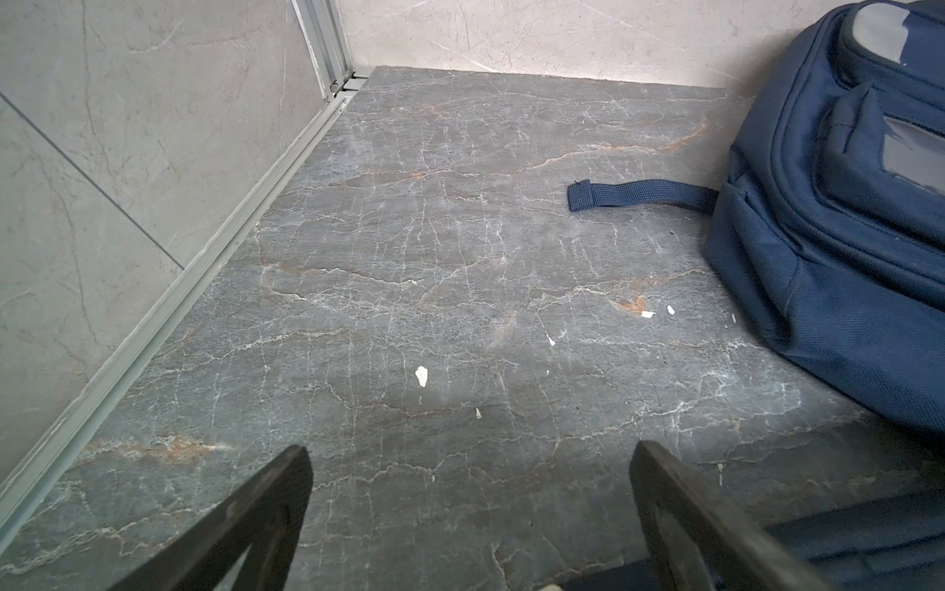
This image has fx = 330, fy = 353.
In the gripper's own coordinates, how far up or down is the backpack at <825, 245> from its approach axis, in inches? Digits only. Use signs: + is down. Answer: -1.4
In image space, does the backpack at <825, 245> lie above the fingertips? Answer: yes
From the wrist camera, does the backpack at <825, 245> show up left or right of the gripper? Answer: right
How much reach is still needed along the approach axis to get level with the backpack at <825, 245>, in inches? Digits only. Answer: 3.3
